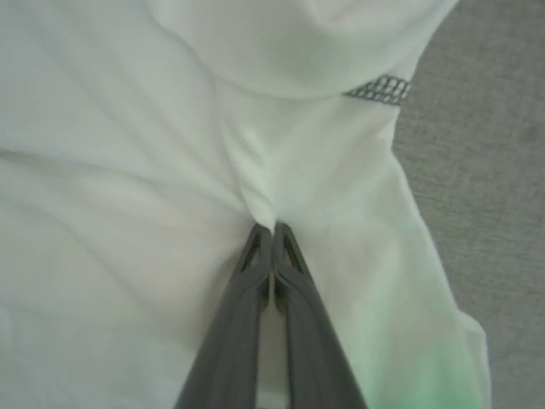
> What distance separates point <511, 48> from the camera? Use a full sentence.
Looking through the camera, point <511, 48> is about 8.4 cm away.
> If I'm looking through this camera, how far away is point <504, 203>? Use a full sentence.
From the lens, point <504, 203> is about 9.2 cm away.
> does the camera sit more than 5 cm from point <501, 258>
Yes.
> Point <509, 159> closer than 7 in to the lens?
Yes.
